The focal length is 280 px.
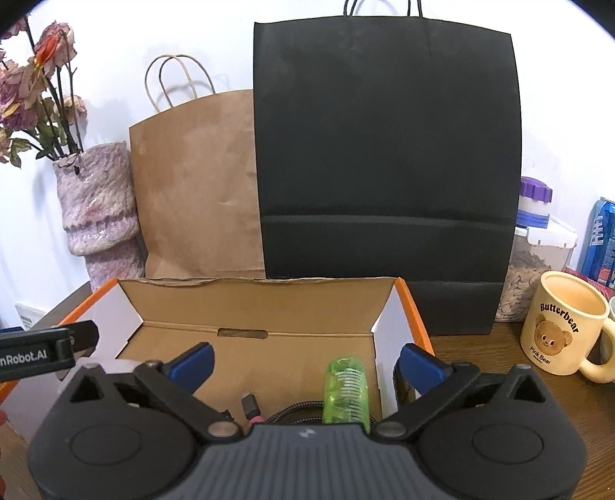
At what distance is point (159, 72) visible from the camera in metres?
0.284

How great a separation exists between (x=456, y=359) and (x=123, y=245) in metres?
0.455

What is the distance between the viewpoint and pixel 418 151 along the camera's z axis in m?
0.217

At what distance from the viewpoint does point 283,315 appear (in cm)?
29.3

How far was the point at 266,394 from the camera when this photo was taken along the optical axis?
23.3 centimetres

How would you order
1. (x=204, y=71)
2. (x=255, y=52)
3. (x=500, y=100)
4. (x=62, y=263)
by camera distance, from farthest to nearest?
(x=62, y=263) > (x=204, y=71) > (x=255, y=52) > (x=500, y=100)

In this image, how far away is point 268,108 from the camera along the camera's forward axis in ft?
0.730

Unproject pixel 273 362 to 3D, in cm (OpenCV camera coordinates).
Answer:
(-3.4, 8.1, 26.8)

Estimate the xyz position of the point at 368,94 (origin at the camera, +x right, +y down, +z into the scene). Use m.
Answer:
(0.052, -0.157, 0.204)

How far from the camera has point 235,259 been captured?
0.333 metres

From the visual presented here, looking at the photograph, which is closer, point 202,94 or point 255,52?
point 255,52

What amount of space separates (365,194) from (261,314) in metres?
0.158

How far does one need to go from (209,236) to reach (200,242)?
1.6 cm

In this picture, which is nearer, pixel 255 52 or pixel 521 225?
pixel 255 52

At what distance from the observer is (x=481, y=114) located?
7.32 inches

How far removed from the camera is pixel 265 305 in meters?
0.289

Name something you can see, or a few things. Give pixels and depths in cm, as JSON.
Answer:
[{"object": "table", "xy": [480, 353], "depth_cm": 25.2}]

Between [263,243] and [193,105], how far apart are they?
195 millimetres
